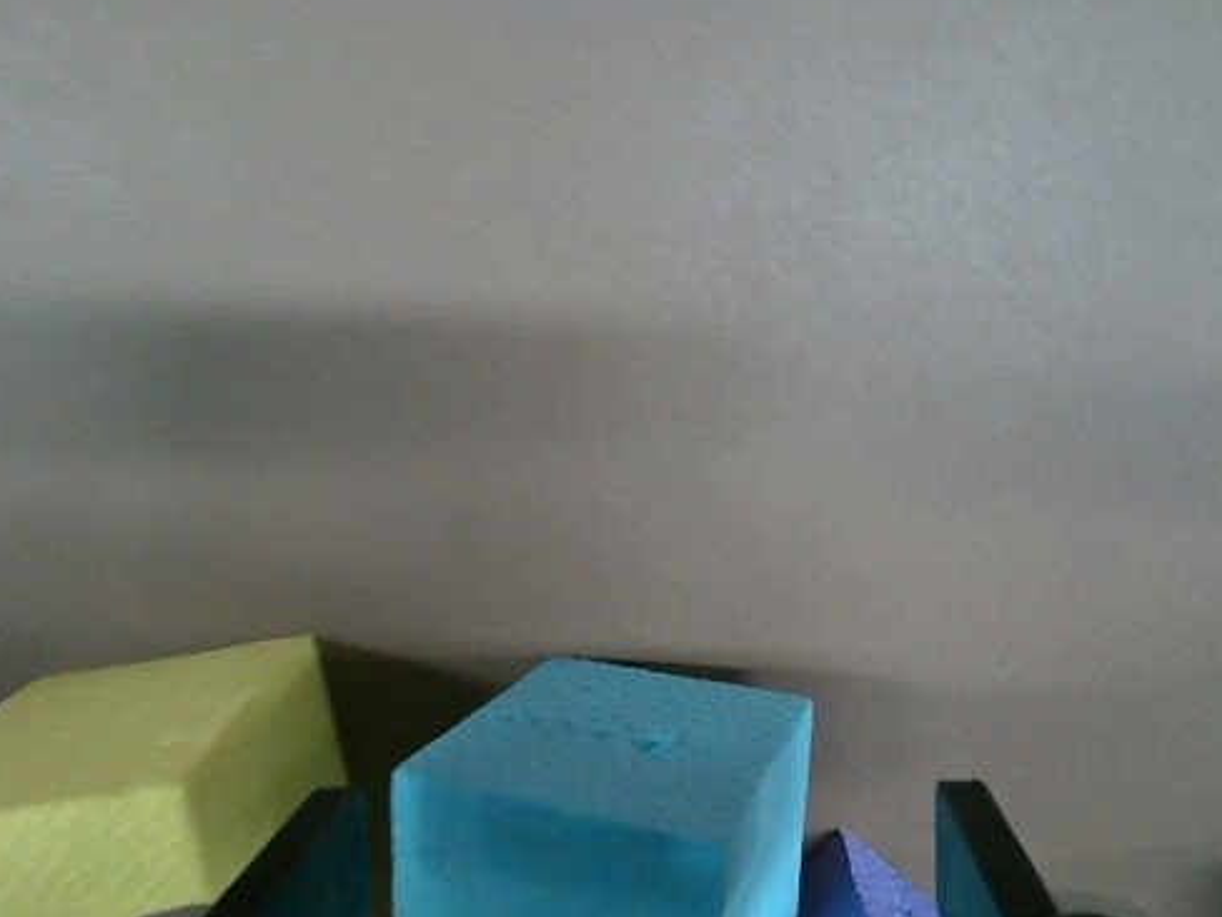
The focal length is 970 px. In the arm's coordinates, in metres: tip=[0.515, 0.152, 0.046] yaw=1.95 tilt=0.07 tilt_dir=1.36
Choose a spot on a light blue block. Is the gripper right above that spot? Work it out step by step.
Light blue block: at (597, 835)
Where the gripper would land: (652, 798)
Gap right in the image ~ -0.008 m
Gap up in the image ~ 0.004 m
Image right, in the arm's axes = (cos(yaw), sin(yaw)) = (cos(1.95), sin(1.95)) = (-0.370, 0.929)
Image up, in the arm's axes = (-sin(yaw), cos(yaw)) = (-0.929, -0.370)
Move = gap right * image right + gap up * image up = -0.008 * (-0.370, 0.929) + 0.004 * (-0.929, -0.370) = (-0.001, -0.009) m
Target = tip + move = (0.515, 0.152) + (-0.001, -0.009) = (0.514, 0.143) m
Distance to move = sqrt((-0.001)**2 + (-0.009)**2) = 0.009 m
Lined up (within 0.02 m)? 0.009 < 0.02, so yes
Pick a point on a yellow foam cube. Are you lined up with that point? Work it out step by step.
Yellow foam cube: at (113, 792)
Where the gripper would land: (652, 798)
Gap right in the image ~ -0.085 m
Gap up in the image ~ 0.008 m
Image right, in the arm's axes = (cos(yaw), sin(yaw)) = (cos(1.95), sin(1.95)) = (-0.370, 0.929)
Image up, in the arm's axes = (-sin(yaw), cos(yaw)) = (-0.929, -0.370)
Move = gap right * image right + gap up * image up = -0.085 * (-0.370, 0.929) + 0.008 * (-0.929, -0.370) = (0.024, -0.082) m
Target = tip + move = (0.515, 0.152) + (0.024, -0.082) = (0.539, 0.070) m
Distance to move = sqrt(0.024**2 + (-0.082)**2) = 0.085 m
Lined up (within 0.02 m)? 0.085 >= 0.02, so no
